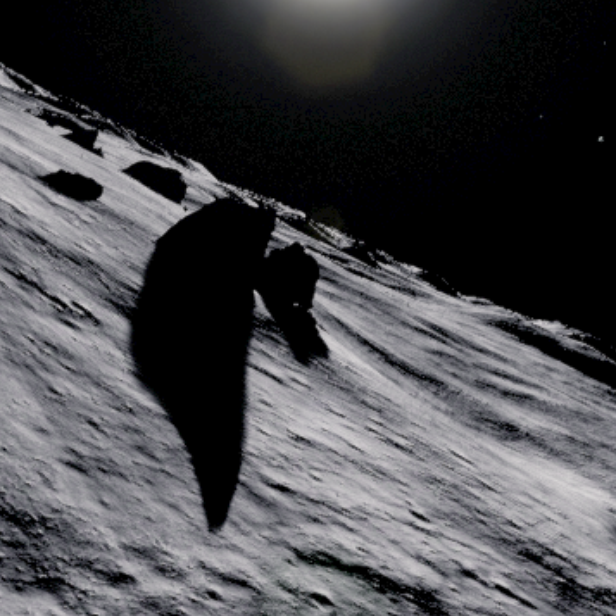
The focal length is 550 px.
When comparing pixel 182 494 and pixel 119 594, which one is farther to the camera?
pixel 182 494

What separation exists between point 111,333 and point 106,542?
10.3 meters

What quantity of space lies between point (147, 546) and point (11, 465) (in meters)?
3.04

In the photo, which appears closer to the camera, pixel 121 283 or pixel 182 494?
pixel 182 494

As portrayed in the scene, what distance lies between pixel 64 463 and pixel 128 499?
5.04 feet

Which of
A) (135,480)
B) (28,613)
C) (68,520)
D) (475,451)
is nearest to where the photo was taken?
(28,613)

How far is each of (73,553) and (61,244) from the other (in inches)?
733

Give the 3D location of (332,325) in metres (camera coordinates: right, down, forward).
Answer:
(3.39, 2.43, 75.24)

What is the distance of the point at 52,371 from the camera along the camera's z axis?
14900 mm

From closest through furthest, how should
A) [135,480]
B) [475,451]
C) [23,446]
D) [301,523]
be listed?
[23,446], [135,480], [301,523], [475,451]

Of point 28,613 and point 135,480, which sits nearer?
point 28,613

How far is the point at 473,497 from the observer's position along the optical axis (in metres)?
23.1

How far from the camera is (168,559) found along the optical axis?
35.7ft

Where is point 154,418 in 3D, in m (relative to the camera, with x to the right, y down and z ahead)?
(-4.29, 3.11, 15.62)

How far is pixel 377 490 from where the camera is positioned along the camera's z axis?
18.9 m

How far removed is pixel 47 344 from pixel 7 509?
23.4 feet

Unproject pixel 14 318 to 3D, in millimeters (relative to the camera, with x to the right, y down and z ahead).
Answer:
(-8493, 317, 16301)

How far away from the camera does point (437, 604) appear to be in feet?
45.9

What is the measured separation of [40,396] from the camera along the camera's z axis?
13.5 m

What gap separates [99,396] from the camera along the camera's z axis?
15.1 m

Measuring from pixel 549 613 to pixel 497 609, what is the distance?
2698 millimetres

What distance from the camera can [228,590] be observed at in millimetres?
10851

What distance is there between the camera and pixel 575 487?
63.3 metres
